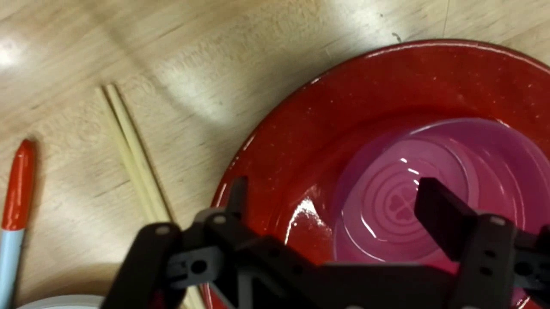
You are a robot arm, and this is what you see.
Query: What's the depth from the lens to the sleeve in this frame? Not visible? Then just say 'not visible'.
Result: not visible
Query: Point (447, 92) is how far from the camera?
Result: 17.5 cm
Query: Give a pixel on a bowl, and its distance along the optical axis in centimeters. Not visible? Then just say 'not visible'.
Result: (400, 201), 19.8 cm
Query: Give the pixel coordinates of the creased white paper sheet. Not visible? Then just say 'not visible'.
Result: not visible
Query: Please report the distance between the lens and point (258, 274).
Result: 8.7 cm
